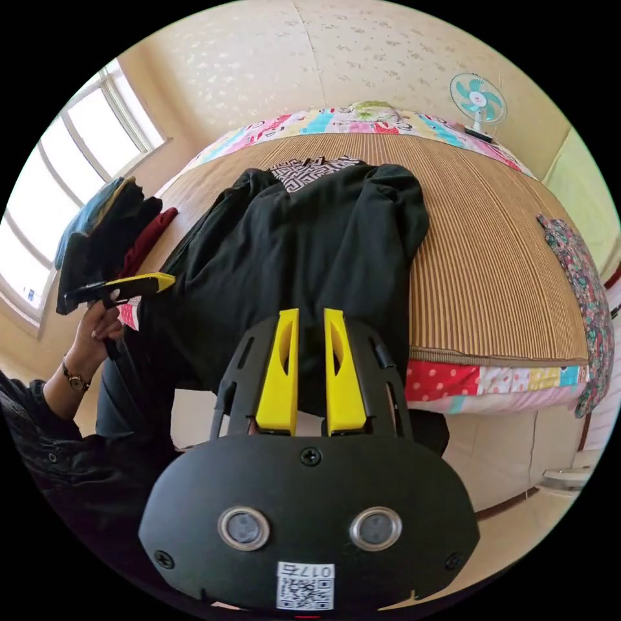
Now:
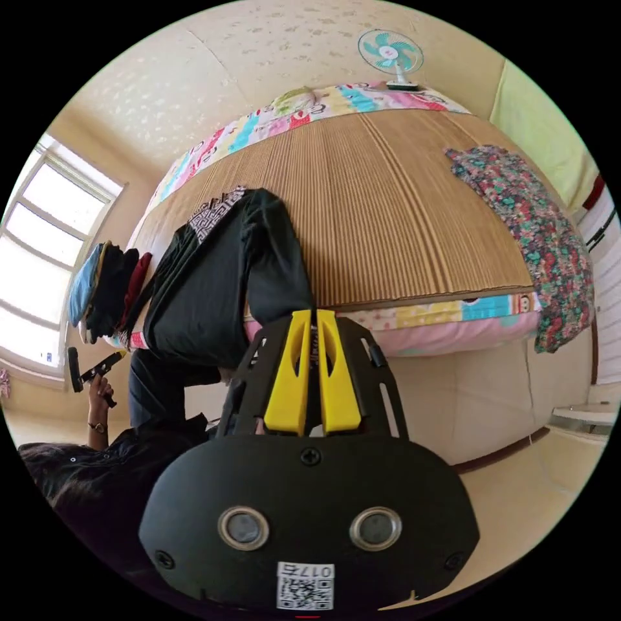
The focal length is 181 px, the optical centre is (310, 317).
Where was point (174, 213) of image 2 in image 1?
[220, 174]
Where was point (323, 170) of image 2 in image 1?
[439, 185]
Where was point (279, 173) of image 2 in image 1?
hidden
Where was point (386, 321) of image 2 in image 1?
[515, 374]
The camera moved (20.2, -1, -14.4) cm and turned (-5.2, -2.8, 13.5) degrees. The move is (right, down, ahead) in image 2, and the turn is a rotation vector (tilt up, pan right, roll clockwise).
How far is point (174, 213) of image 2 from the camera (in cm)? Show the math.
Same point in image 1: (220, 174)
Lens distortion: too large to triangulate
Estimated depth ≈ 64.8 cm
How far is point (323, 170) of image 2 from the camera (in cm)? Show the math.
Same point in image 1: (439, 185)
Lens distortion: too large to triangulate
Estimated depth ≈ 39.8 cm
